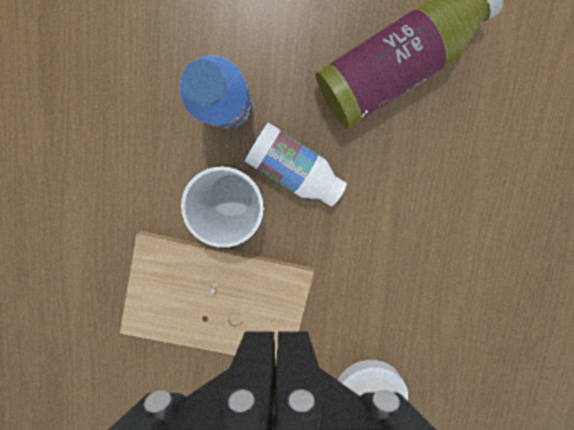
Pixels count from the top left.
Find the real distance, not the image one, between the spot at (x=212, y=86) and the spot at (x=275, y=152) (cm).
12.9 centimeters.
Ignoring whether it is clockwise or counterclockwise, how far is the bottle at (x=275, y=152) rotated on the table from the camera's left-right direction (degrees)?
33 degrees.
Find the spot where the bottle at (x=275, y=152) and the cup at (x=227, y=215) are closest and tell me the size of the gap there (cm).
1.3 centimeters.
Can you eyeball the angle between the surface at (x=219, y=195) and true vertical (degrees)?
88 degrees.
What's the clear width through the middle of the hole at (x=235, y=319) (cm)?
1.8 centimeters.
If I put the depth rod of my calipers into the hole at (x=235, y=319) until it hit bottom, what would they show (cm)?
0.5 centimeters.
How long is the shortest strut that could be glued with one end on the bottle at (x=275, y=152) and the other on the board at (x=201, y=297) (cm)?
8.0 centimeters.
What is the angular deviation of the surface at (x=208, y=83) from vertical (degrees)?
90 degrees.
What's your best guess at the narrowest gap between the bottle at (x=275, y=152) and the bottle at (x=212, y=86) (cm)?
2.2 centimeters.
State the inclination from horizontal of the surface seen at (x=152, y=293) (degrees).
0 degrees.
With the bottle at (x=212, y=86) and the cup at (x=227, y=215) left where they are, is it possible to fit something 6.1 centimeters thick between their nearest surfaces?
No.
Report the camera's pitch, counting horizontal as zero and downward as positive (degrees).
79 degrees.
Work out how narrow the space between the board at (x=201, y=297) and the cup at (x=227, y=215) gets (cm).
3.5 centimeters.
